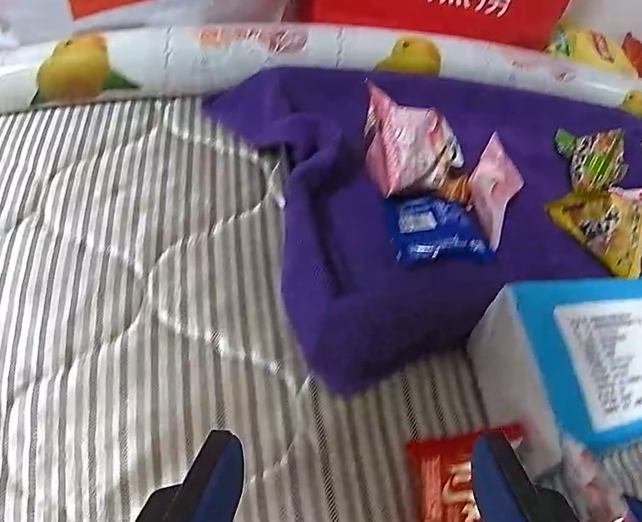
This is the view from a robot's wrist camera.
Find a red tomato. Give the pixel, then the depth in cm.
No red tomato in view, so I can't say.
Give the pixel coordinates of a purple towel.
<332, 266>
